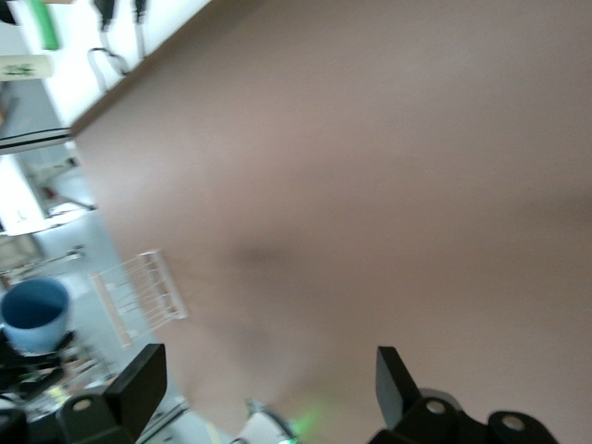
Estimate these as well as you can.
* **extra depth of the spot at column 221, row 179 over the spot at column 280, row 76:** 19.8 centimetres
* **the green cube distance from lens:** not visible
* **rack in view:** Y
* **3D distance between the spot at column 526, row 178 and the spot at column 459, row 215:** 8.4 centimetres
